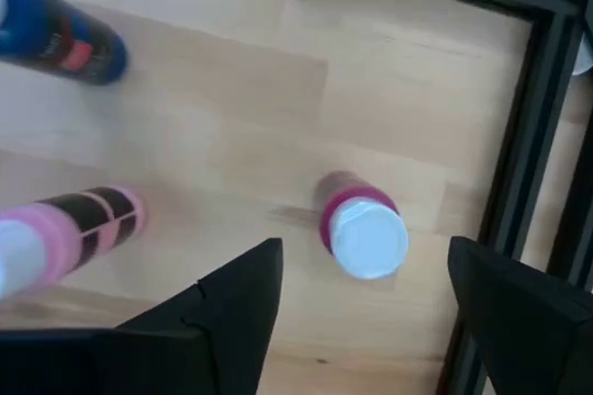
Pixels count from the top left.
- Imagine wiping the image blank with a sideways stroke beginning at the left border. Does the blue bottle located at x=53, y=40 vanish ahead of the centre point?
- yes
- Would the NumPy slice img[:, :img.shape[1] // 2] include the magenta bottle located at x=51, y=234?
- yes
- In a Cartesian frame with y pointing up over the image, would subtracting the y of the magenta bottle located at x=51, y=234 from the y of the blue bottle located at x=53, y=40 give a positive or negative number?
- positive
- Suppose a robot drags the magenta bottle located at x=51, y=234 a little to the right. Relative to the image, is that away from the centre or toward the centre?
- toward the centre
